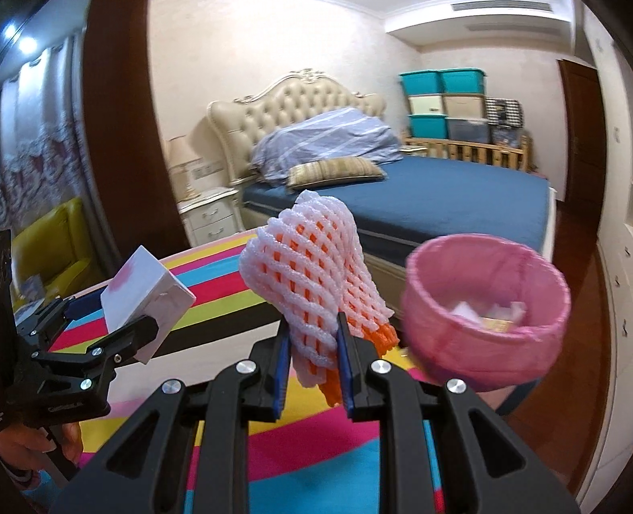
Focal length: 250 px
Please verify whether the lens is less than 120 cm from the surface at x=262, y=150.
No
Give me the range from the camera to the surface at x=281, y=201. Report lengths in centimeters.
Around 142.9 cm
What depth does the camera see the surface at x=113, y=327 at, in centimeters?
Around 12.3 cm
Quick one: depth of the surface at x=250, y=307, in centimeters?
Around 31.1 cm
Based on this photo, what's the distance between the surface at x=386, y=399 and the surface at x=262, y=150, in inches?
Around 70.5 in
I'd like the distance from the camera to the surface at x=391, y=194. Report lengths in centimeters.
Around 108.3 cm
